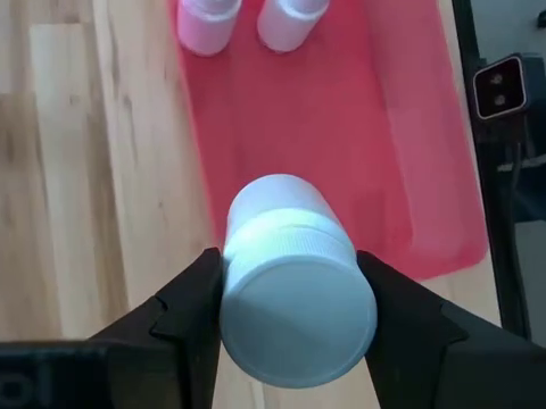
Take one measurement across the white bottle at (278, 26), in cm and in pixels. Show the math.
Physical size ≈ 4.4 cm
Edges: (257, 26), (314, 26)
Size in pixels = 314 − 257 = 57 px
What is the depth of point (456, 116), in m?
0.259
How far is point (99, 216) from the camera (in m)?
0.258
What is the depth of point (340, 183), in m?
0.304
